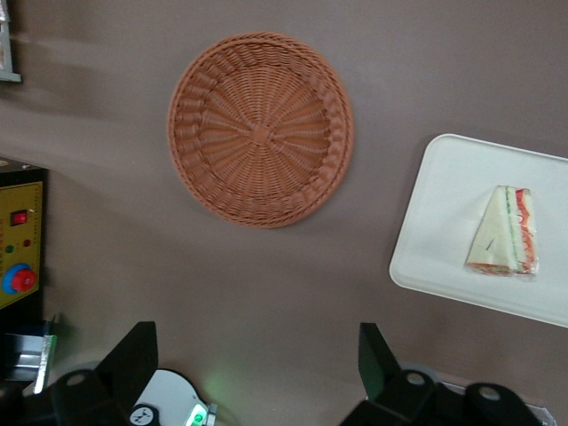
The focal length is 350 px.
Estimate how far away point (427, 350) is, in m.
0.628
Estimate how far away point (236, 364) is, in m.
0.693
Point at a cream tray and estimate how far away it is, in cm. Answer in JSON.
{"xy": [444, 230], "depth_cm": 57.4}
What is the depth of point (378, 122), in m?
0.551
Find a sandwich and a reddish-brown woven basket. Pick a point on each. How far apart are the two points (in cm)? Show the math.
Sandwich: pixel (505, 232), depth ≈ 51.0 cm
Reddish-brown woven basket: pixel (260, 129), depth ≈ 56.5 cm
Offset across the image ≈ 40.5 cm
Depth offset = 56.5 - 51.0 = 5.5 cm
Distance = sqrt(offset across the image^2 + depth offset^2) = sqrt(40.5^2 + 5.5^2) = 40.9 cm
